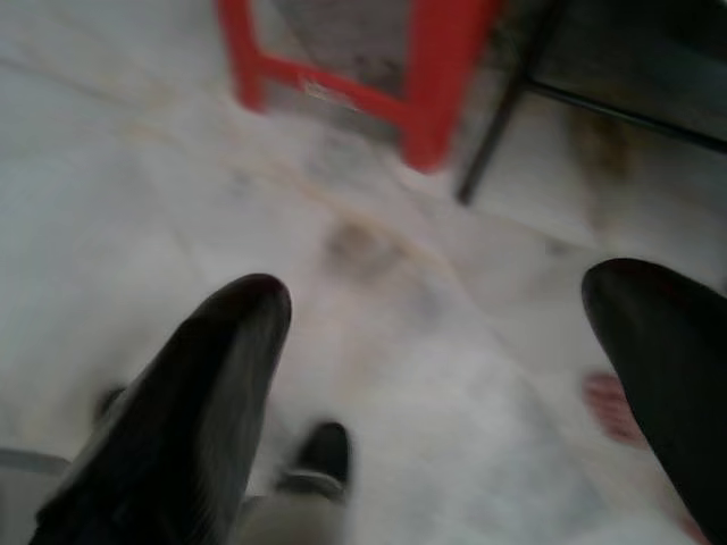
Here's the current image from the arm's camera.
From the camera, how far is point (x=149, y=128)?
77.1 cm.
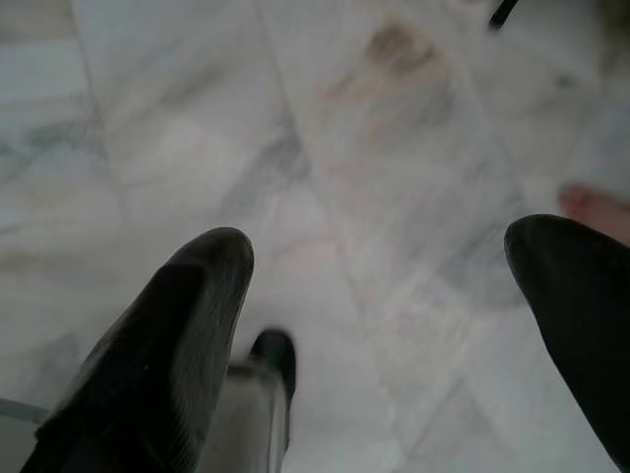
From the camera, how far is point (x=495, y=346)?
61.8 cm.
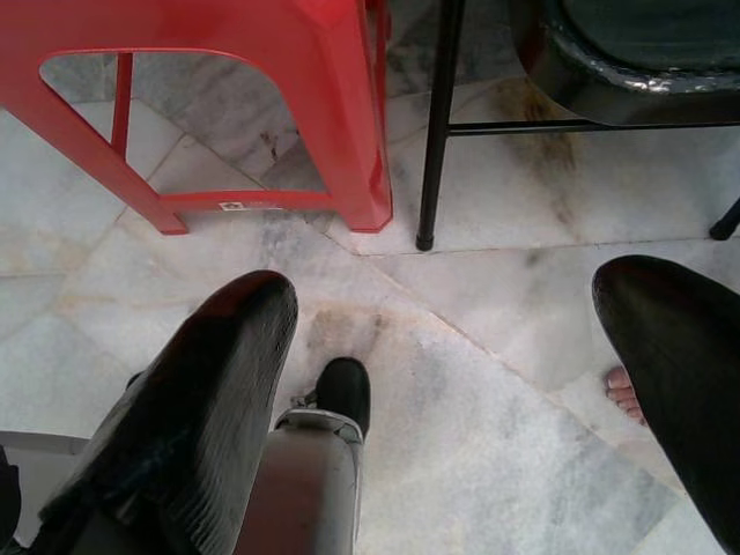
From the camera, how far is point (x=223, y=266)?
65.5 cm.
